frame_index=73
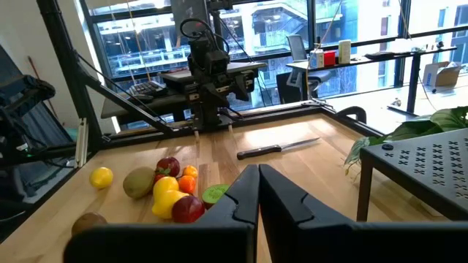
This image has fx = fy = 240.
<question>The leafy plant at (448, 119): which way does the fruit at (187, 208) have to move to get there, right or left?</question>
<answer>right</answer>
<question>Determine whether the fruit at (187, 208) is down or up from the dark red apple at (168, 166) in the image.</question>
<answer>down</answer>
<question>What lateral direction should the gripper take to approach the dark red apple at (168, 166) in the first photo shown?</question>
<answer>left</answer>
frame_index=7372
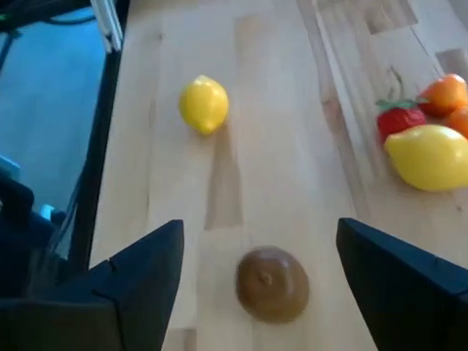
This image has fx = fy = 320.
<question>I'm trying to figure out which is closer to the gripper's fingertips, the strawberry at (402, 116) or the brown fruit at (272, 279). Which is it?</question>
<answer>the brown fruit</answer>
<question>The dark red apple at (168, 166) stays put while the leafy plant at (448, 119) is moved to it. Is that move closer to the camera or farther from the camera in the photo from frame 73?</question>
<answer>farther</answer>
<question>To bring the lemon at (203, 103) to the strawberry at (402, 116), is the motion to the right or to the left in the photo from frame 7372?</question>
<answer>right</answer>
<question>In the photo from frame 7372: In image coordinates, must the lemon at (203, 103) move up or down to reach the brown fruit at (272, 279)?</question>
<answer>down</answer>
